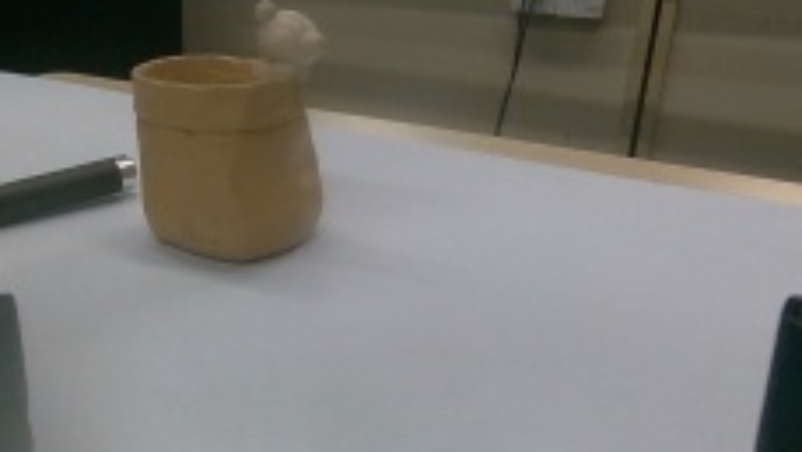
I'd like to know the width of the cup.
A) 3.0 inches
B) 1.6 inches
A

